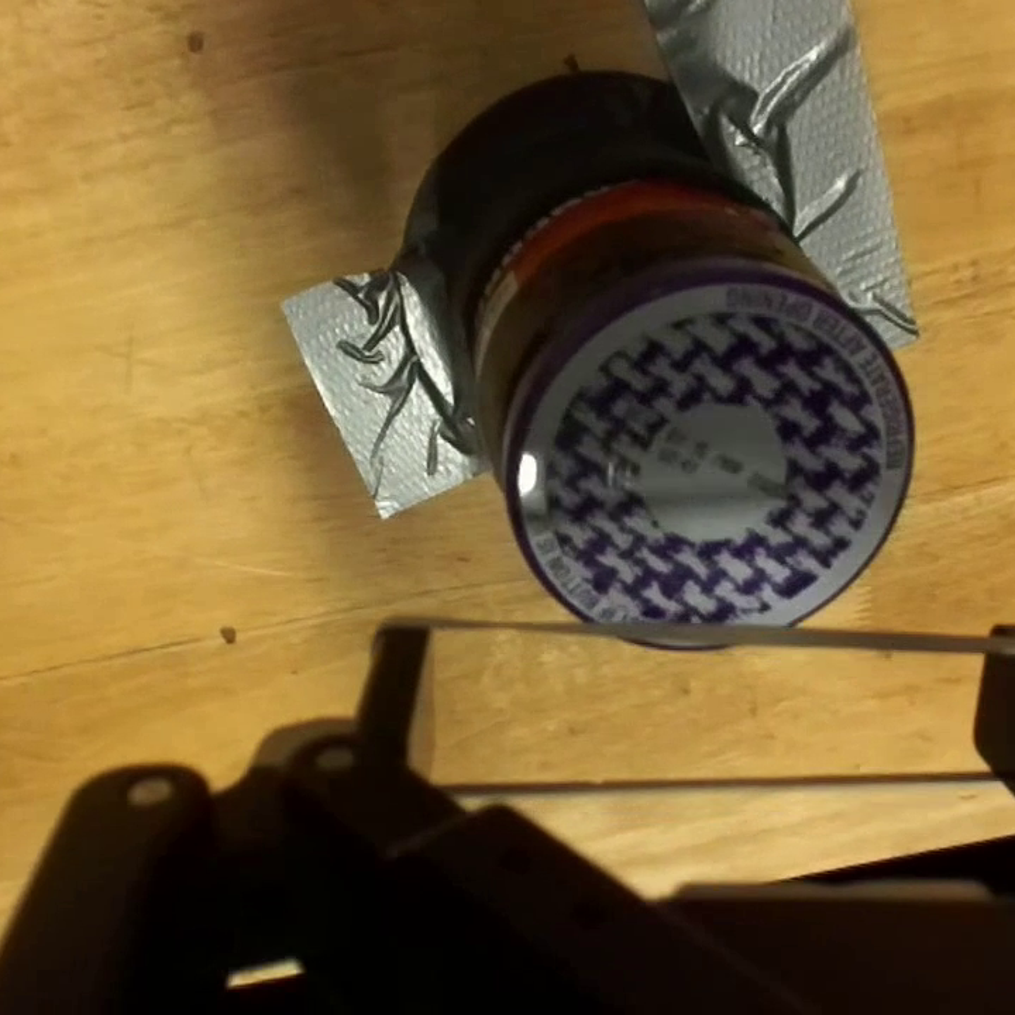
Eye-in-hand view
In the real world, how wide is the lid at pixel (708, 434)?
0.065 m.

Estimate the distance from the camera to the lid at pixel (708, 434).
0.164 m.

